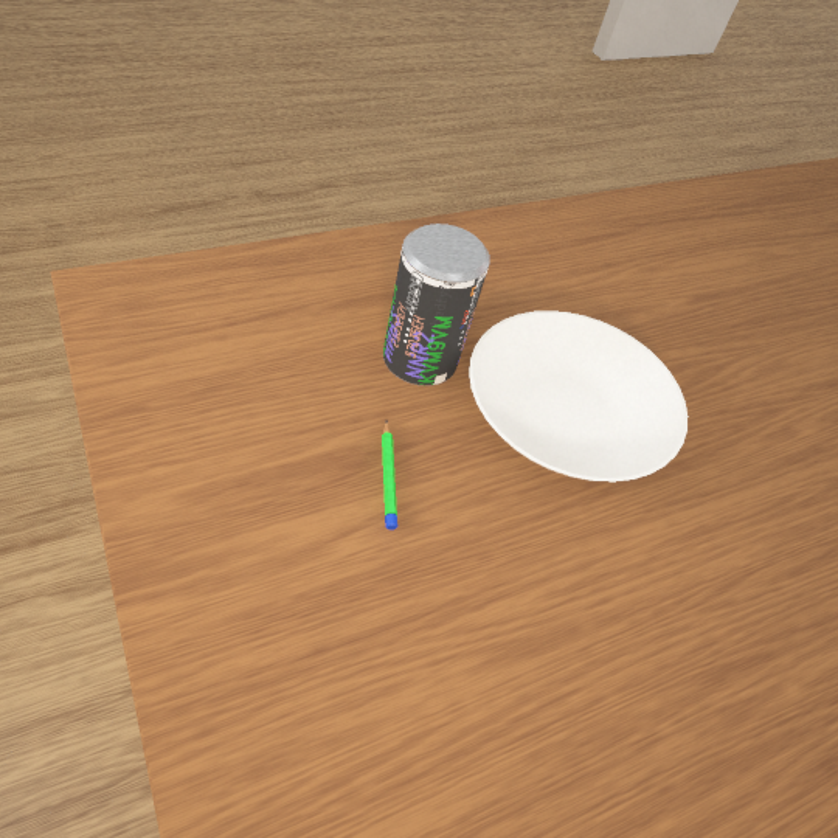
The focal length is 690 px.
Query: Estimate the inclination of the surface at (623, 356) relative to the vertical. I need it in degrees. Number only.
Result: 45
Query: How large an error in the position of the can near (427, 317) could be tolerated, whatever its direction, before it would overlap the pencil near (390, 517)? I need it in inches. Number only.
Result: 1.8
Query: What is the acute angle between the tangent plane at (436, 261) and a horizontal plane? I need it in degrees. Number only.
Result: 1
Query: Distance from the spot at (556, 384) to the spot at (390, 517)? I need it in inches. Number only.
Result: 8.2
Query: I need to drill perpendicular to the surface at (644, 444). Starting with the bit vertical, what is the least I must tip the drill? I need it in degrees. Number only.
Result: 35
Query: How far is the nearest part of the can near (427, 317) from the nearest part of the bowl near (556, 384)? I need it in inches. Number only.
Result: 0.4
